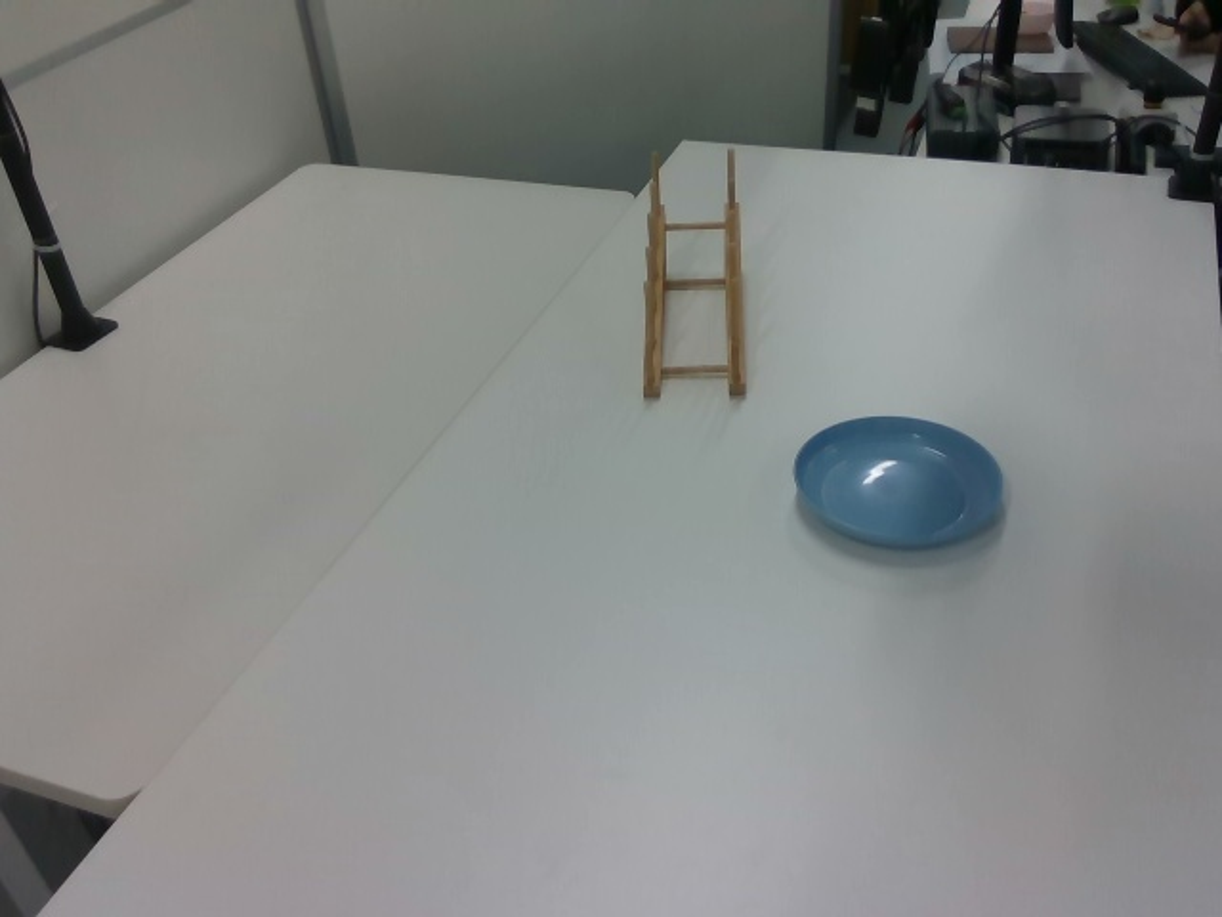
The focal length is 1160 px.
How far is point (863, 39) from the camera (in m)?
0.962
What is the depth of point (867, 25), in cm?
95.7
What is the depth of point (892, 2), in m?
0.967
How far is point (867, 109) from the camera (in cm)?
100.6
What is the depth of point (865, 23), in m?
0.959
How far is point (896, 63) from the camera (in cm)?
98.9
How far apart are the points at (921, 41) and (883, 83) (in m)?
0.078
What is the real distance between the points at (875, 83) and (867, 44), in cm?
3.1
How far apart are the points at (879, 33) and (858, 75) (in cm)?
3.9
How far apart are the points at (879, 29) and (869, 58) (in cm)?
2.3
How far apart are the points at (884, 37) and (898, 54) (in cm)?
4.1
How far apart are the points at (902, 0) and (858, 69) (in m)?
0.064
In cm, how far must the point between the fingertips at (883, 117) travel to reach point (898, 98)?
4.4
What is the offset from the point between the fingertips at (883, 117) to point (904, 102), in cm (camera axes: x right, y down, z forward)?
2.6, -2.2, 2.7
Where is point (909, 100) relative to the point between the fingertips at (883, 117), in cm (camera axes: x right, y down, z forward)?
3.0, -2.3, 2.4
